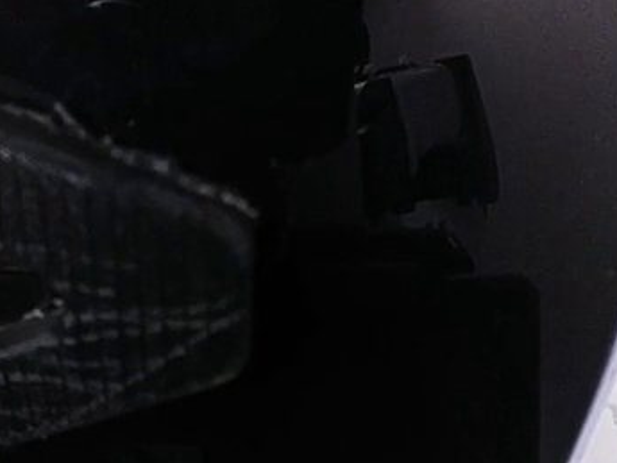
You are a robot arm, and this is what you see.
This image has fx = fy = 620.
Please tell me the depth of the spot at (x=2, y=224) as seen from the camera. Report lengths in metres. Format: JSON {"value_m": 0.042}
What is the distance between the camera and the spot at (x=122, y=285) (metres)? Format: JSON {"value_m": 0.046}
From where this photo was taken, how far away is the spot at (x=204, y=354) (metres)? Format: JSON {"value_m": 0.049}
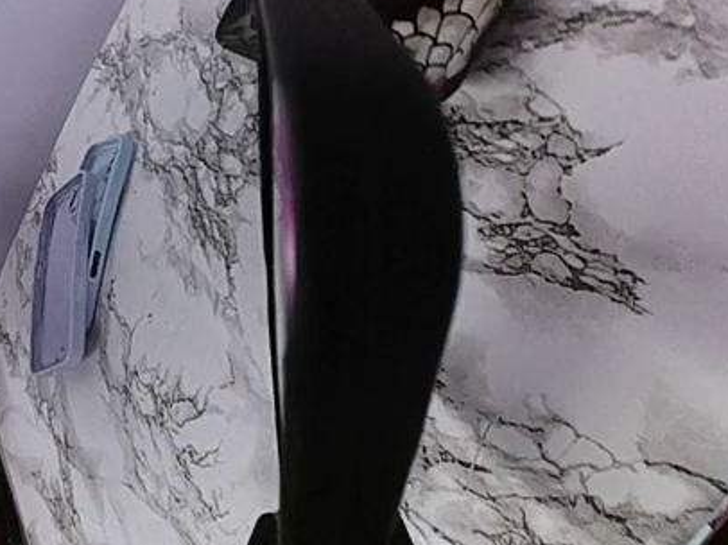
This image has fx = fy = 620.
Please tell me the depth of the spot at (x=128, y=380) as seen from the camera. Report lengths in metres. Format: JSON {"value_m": 0.359}
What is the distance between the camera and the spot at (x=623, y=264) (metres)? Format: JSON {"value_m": 0.188}
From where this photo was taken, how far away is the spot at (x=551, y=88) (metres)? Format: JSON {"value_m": 0.218}
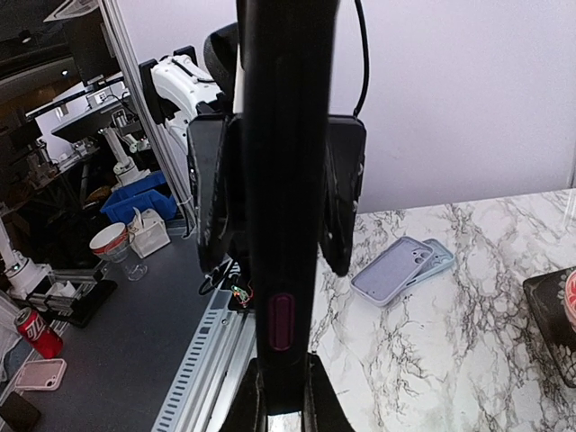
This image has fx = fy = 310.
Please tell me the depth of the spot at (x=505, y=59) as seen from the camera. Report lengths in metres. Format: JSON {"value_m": 0.460}
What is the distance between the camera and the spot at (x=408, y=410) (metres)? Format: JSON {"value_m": 0.297}
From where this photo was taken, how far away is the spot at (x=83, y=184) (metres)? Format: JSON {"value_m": 2.951}
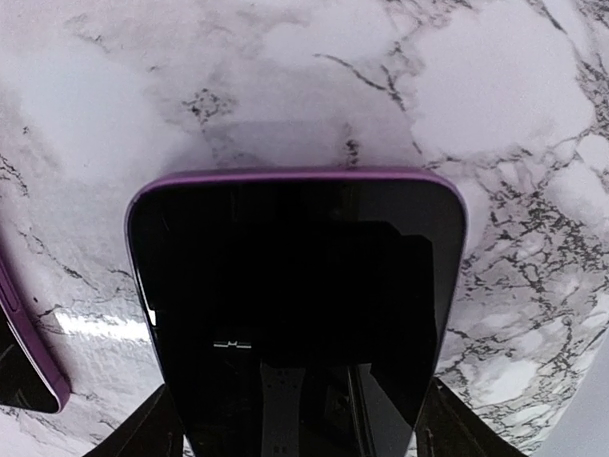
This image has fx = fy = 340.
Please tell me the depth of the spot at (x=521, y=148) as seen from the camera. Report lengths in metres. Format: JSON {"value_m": 0.073}
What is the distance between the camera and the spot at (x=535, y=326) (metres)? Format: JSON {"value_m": 0.092}
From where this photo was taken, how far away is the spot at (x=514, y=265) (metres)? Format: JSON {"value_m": 0.083}
